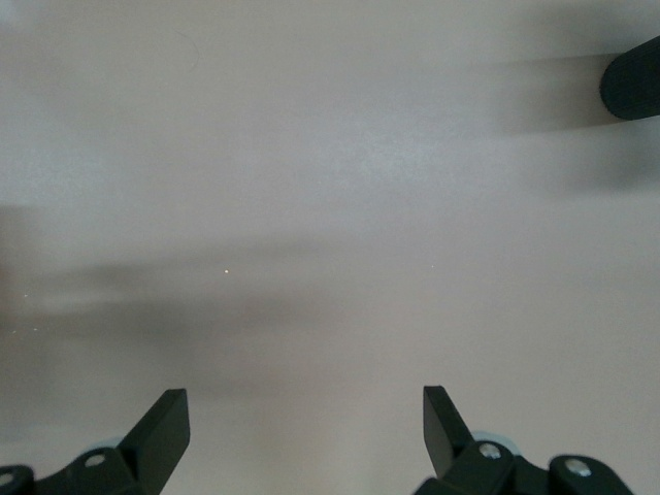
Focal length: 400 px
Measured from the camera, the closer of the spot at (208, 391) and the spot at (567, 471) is the spot at (567, 471).
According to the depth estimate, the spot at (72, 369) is 62.6 cm from the camera.
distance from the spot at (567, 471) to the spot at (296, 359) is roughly 55.6 cm
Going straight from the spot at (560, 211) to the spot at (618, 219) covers 8.9 cm.
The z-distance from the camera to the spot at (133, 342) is 62.0 cm.
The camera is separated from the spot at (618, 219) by 59.6 cm.
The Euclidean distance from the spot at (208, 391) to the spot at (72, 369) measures 21.8 cm.
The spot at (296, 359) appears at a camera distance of 62.5 cm.
